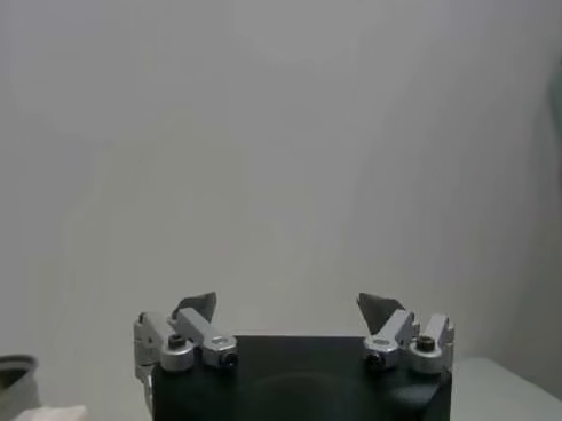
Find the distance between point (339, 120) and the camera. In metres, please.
0.603 m from the camera.
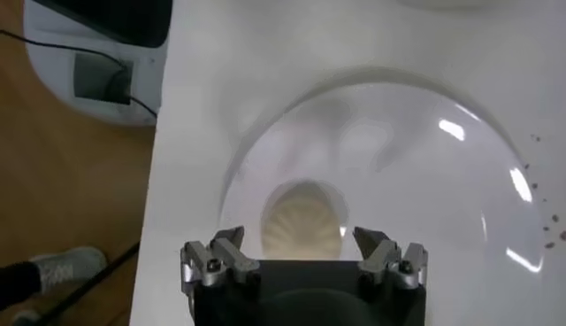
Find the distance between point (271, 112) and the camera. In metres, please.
0.303 m from the camera.
